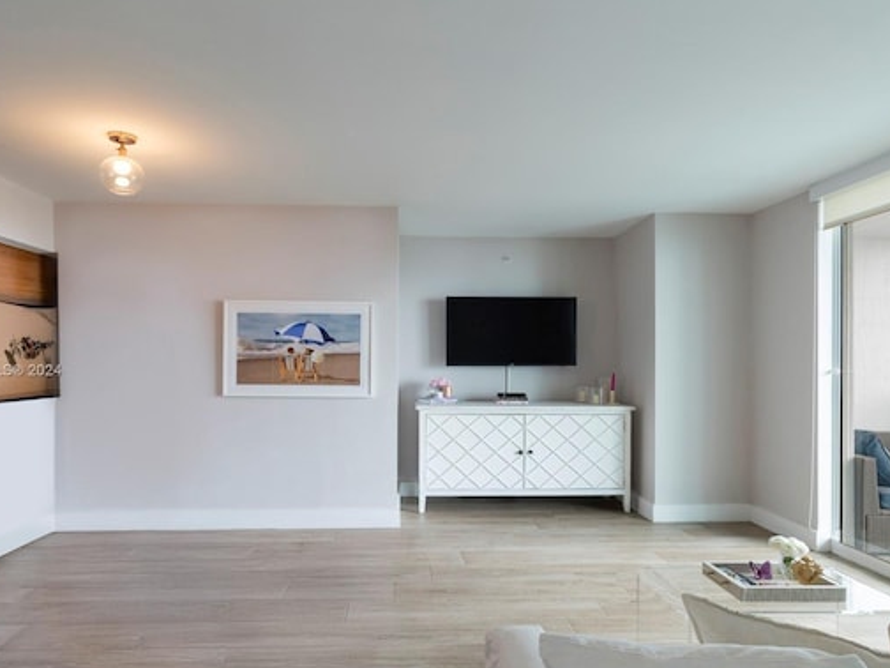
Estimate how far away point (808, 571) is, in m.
2.18
